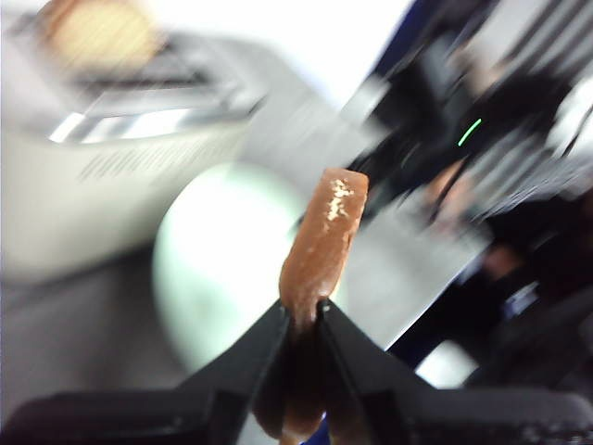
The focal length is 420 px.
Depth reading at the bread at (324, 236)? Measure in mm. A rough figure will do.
Approximately 123 mm
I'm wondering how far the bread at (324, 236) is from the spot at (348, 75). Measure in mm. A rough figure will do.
Approximately 1594 mm
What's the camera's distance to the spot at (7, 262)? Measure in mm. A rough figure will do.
Approximately 374 mm
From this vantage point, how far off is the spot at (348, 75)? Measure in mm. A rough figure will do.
Approximately 1604 mm
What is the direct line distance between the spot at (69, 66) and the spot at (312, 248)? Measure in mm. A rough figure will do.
Approximately 302 mm
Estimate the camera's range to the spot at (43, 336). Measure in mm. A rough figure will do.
Approximately 359 mm
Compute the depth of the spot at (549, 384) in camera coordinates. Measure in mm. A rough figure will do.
Approximately 465 mm
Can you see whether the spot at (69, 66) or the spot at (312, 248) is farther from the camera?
The spot at (69, 66)
